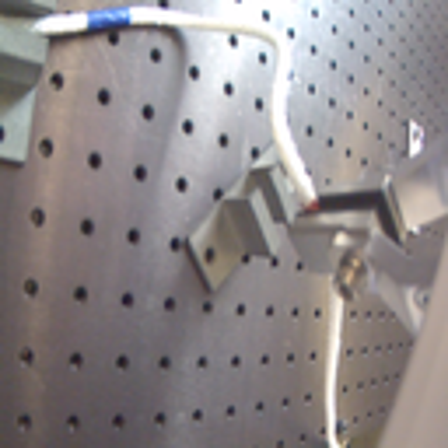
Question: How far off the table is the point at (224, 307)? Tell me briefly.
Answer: It's 0 mm up.

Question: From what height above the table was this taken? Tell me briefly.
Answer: The camera is at 176 mm.

